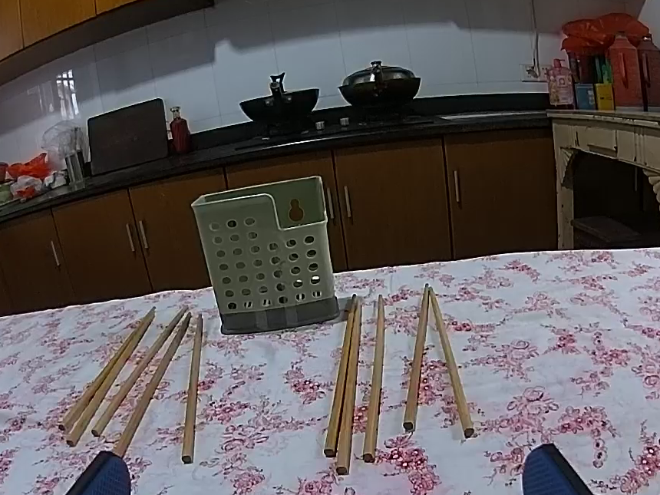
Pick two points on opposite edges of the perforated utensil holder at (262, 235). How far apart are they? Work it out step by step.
True size ≈ 12.5 cm
Opposite edges: (208, 268), (328, 247)
Size in pixels = √((328 - 208)² + (268 - 247)²) = 122 px
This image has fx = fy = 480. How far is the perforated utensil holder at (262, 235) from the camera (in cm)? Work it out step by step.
Depth = focal length × true size / size in pixels = 480 × 12.5 / 122 = 49.2 cm
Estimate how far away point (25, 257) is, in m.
1.719
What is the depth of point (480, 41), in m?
1.811
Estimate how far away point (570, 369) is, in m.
0.349
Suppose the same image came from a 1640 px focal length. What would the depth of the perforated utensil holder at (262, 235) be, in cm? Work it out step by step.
Depth = focal length × true size / size in pixels = 1640 × 12.5 / 122 = 168.0 cm
